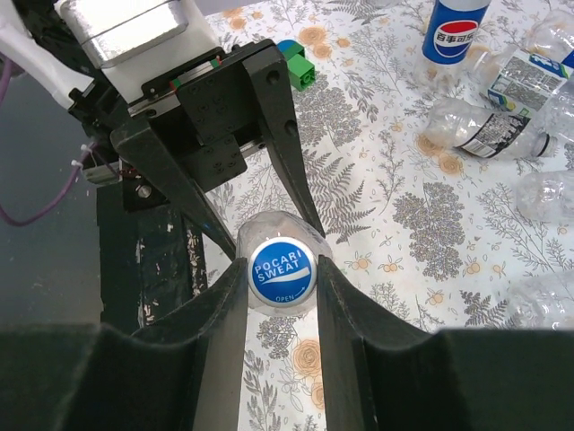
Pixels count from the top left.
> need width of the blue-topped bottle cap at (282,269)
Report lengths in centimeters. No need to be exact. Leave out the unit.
3
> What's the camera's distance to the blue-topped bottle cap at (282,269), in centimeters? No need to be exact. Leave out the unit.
14
